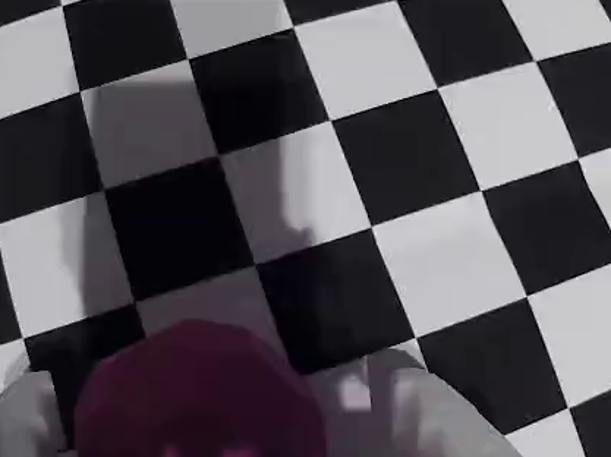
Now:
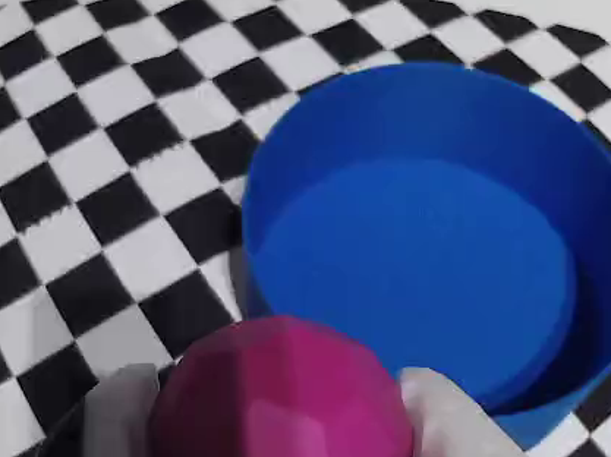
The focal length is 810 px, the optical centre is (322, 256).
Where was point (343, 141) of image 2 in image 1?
out of view
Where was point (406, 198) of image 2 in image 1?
out of view
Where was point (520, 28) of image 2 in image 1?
out of view
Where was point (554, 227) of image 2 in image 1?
out of view
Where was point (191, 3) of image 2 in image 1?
out of view
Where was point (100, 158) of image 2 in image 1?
out of view
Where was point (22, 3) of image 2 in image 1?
out of view
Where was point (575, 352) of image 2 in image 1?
out of view
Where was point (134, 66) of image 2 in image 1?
out of view
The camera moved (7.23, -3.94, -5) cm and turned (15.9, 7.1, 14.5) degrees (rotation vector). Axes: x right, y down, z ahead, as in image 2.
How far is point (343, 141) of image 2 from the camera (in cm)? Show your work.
Same point in image 1: out of view, so can't triangulate
Depth by eye ≈ 23.0 cm
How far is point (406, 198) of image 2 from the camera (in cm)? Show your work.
Same point in image 1: out of view, so can't triangulate
Depth by eye ≈ 23.9 cm
